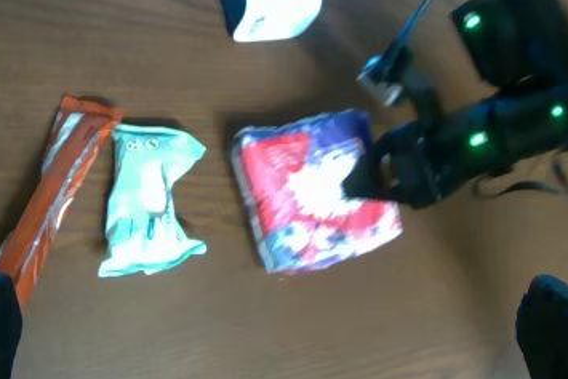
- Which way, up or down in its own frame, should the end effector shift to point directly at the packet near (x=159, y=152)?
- down
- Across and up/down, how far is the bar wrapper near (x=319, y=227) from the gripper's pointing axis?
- right: 4.3 centimeters / down: 20.5 centimeters
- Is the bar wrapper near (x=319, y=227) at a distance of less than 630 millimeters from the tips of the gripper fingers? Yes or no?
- yes
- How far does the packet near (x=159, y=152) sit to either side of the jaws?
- left: 8.8 centimeters
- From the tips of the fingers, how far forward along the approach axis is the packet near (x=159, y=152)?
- 29.4 centimeters
